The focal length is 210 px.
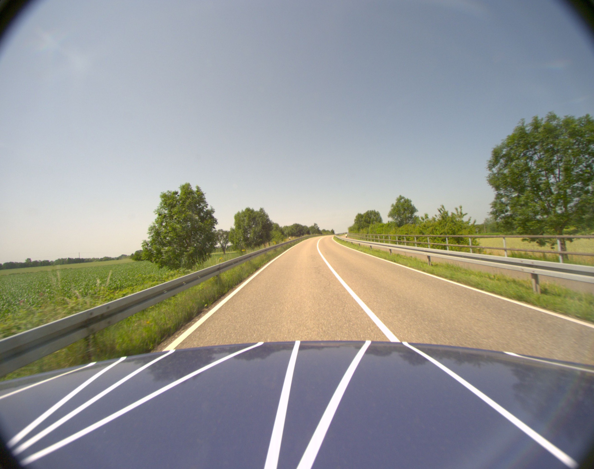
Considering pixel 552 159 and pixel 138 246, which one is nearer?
pixel 552 159

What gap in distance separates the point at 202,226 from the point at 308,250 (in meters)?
9.85

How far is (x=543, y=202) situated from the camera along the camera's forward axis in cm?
855

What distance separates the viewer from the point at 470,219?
51.3 ft

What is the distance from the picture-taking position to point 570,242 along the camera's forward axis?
857cm

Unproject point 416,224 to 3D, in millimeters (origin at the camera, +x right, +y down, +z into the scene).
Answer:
(12444, -1255, 22026)

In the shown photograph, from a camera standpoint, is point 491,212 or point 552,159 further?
point 491,212

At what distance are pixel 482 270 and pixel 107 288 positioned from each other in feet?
92.2

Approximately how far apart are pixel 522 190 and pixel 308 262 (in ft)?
34.0

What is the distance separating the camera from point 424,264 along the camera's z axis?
9081mm

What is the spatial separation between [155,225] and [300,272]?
1002 centimetres

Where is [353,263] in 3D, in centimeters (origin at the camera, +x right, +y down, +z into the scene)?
(286, 134, 1073)

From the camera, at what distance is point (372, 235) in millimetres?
33027

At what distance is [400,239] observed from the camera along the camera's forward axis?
2316 cm

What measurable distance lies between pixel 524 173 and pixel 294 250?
16.4 metres

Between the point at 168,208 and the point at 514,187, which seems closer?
the point at 514,187

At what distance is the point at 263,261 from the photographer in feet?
40.6

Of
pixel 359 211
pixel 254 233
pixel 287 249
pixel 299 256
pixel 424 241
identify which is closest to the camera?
pixel 299 256

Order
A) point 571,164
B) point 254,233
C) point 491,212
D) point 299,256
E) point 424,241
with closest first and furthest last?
point 571,164 < point 491,212 < point 299,256 < point 424,241 < point 254,233

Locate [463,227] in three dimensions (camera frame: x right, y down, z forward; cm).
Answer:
(1255, -70, 1581)

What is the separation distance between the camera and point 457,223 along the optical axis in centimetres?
1551

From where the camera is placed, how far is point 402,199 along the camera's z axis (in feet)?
77.9

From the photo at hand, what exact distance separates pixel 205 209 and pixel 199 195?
4.65ft
